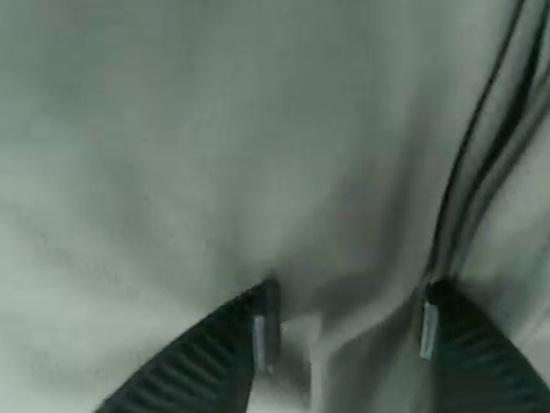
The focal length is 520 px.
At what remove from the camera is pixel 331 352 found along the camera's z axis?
144 millimetres

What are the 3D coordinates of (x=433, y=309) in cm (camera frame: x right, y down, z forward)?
(4.0, 2.6, 13.0)

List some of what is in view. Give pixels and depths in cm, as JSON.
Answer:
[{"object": "olive shirt", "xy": [171, 108], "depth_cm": 11.6}]

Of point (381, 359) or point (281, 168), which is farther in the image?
point (381, 359)

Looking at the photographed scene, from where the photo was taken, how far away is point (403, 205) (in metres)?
0.13

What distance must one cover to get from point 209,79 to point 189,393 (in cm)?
6.5

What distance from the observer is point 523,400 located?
9.8 centimetres

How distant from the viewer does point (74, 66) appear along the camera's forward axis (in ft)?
0.36

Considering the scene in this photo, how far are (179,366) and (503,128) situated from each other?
0.295 ft

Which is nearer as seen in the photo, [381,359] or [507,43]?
[507,43]

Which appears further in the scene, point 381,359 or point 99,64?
point 381,359

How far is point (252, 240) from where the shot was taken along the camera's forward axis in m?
0.13

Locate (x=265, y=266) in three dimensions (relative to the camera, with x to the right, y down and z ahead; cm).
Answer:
(-0.3, 1.5, 13.5)

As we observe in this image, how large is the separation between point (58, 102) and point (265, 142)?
4.4cm

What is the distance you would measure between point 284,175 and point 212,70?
29 millimetres

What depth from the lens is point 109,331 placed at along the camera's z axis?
14.4cm

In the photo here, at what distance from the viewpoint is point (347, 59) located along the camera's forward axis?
11.1 centimetres

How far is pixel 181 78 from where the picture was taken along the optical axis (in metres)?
0.11
